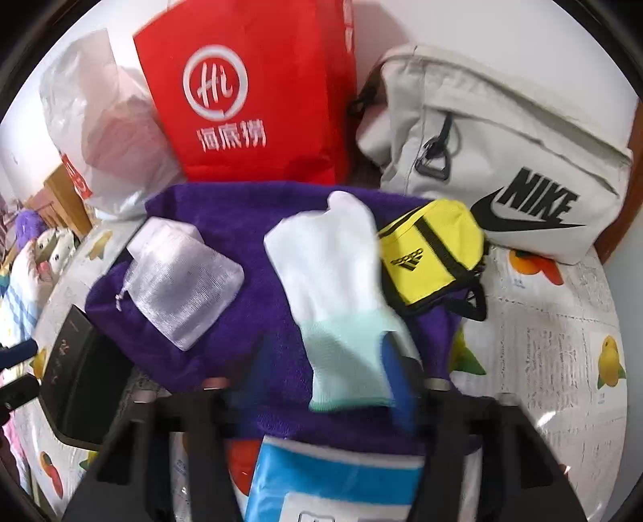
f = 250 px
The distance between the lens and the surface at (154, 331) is 18.3 cm.
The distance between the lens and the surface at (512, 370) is 14.8 cm.
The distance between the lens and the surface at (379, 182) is 29.1 cm.
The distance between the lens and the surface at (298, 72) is 15.7 cm.
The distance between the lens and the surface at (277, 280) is 21.3 cm.
